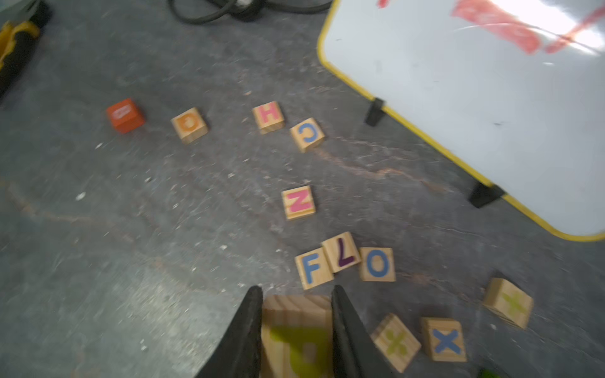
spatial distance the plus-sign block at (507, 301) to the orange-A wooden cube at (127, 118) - 446 mm.
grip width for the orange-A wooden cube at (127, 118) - 33 mm.
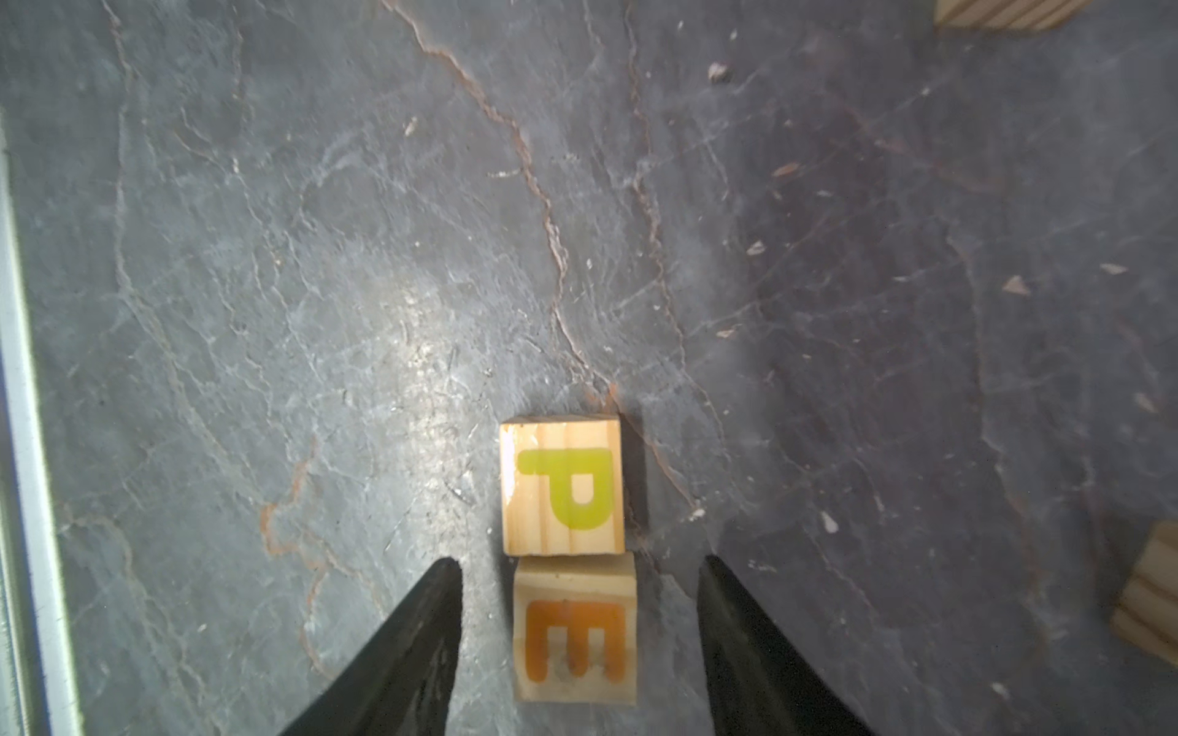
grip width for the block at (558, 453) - 29 mm.
